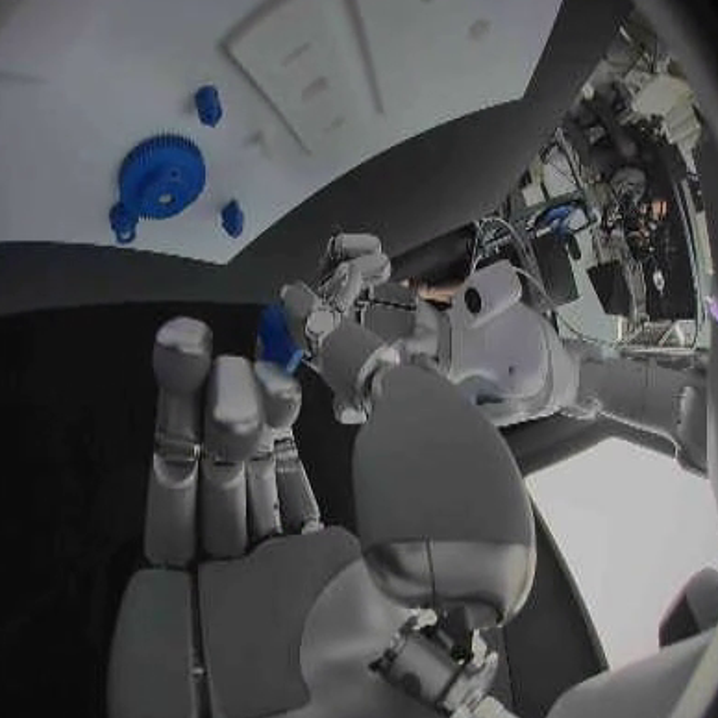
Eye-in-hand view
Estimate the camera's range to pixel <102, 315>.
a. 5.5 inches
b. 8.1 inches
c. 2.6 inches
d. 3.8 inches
b. 8.1 inches
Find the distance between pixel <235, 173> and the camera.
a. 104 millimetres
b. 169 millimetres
b. 169 millimetres
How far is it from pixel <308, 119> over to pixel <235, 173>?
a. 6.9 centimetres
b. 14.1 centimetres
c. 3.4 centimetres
a. 6.9 centimetres
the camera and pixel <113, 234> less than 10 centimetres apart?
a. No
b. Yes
a. No
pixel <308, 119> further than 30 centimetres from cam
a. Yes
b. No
b. No
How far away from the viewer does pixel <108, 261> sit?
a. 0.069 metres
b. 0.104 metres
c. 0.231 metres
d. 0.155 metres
d. 0.155 metres
